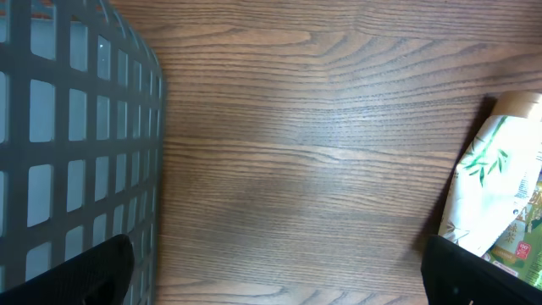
the green packet at [514, 254] vert. offset from the gripper axis, wrist cam: 13.3 cm down.
L/R of the green packet at [514, 254] w.r.t. gripper: Right.
the green packet at [514, 254] offset from the gripper tips along pointing direction: 12.5 cm.
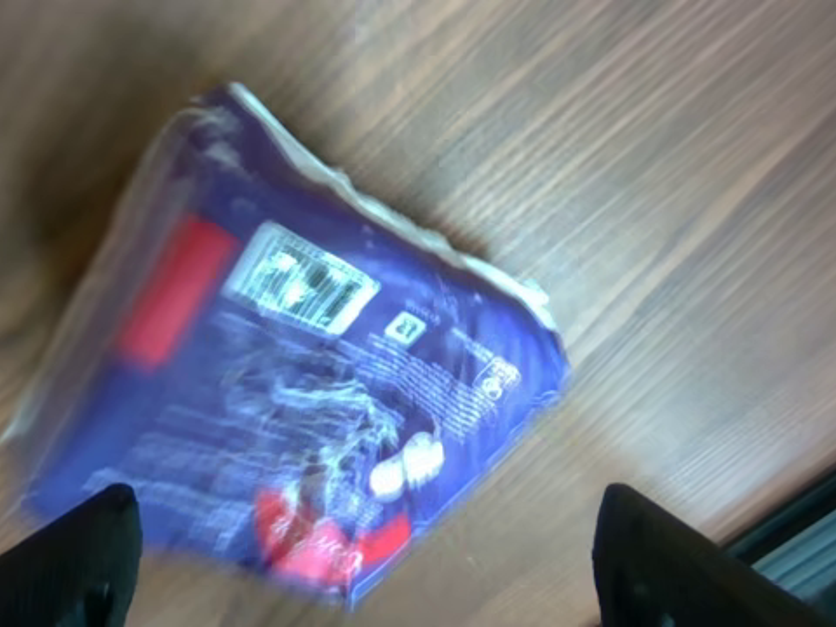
L/R of the purple packet at [303, 371] w.r.t. gripper: Left.
the purple packet at [303, 371] offset from the gripper tips along pointing direction: 4.9 cm.
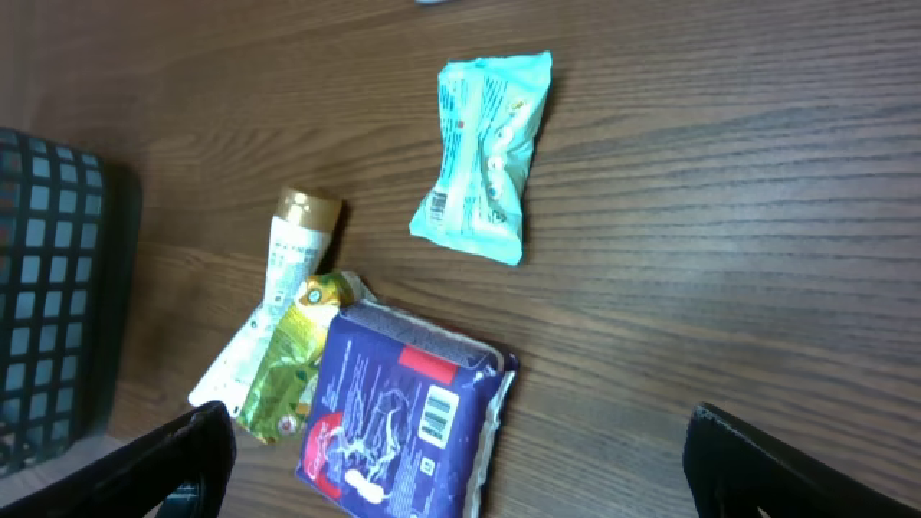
L/R of the teal packet at [494, 88] w.r.t. gripper: Right.
the purple packet at [413, 382] offset from the gripper tips along pointing direction: 15.0 cm.
